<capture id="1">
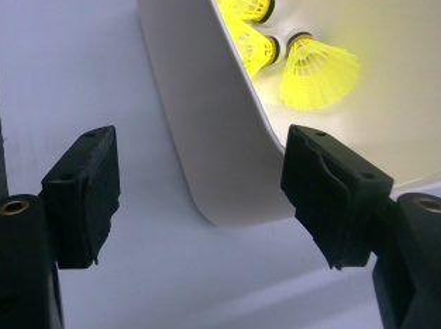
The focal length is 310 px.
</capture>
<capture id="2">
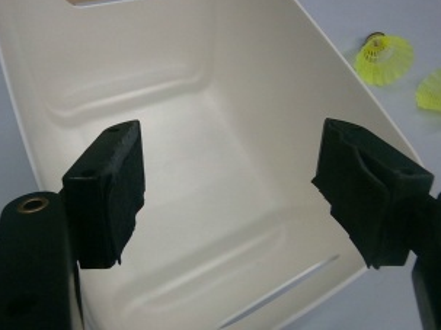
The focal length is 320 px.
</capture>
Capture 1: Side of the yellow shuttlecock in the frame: right.
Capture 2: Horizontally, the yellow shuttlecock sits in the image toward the right.
